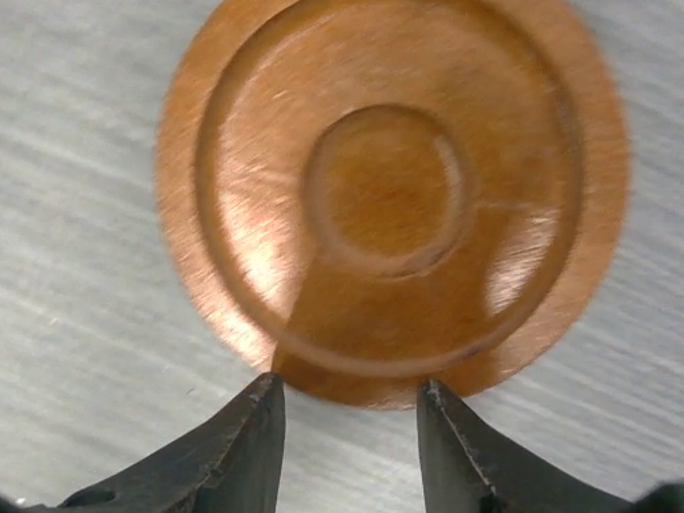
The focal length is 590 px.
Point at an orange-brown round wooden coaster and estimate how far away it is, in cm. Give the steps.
Pixel: (394, 147)
Edge pixels: (159, 196), (626, 196)
Size in pixels = 626 - 159 = 467 px
Physical size ≈ 10.8 cm
Distance = focal length * physical size / size in pixels = 590 * 10.8 / 467 = 13.6 cm
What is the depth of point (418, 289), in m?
0.147
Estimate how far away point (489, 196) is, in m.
0.138
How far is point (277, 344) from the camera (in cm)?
15.2
